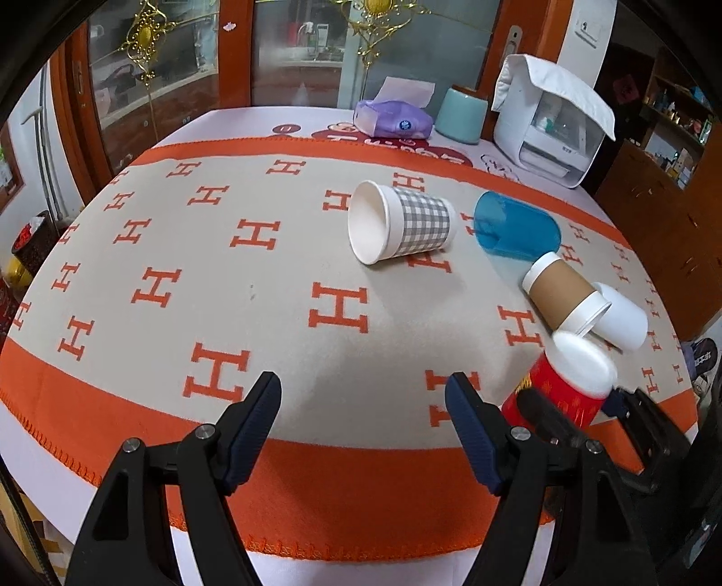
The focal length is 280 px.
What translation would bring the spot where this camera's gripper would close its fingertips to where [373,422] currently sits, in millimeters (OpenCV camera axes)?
(9, 42, 40)

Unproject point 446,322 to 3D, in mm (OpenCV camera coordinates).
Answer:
(73, 14, 225)

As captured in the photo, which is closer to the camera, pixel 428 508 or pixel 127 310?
pixel 428 508

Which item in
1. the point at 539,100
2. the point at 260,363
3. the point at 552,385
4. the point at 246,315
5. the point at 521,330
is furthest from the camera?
the point at 539,100

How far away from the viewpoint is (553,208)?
419 mm

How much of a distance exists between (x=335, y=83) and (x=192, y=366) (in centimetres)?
72.9

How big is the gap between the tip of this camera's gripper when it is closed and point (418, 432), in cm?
7.4

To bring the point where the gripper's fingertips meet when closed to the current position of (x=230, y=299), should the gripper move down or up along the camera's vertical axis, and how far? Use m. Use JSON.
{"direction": "up", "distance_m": 0.040}

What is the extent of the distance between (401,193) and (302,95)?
0.617m

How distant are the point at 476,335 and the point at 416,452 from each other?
0.113 m

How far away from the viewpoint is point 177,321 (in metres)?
0.190

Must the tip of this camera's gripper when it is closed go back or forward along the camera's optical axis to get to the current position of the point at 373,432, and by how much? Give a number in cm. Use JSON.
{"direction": "forward", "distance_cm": 3.6}

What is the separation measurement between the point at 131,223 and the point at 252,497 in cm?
33.4

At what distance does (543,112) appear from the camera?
1.307 ft

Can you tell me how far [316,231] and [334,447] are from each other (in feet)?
0.659

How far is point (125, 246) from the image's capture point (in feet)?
0.744

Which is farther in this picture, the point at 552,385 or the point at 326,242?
the point at 326,242

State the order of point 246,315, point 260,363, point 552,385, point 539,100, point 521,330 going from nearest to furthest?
point 552,385, point 260,363, point 246,315, point 521,330, point 539,100

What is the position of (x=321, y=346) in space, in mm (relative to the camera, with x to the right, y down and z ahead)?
(-28, 29, 198)

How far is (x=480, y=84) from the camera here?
50.1 cm

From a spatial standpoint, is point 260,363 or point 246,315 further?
point 246,315

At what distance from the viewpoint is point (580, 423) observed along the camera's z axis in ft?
0.347

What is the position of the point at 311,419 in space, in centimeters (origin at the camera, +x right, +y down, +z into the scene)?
(-3.1, 7.3, 16.6)

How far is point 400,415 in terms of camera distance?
17.5 cm

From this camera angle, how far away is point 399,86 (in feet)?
1.261

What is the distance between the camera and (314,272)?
0.779ft

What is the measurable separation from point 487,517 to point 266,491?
5.81 inches
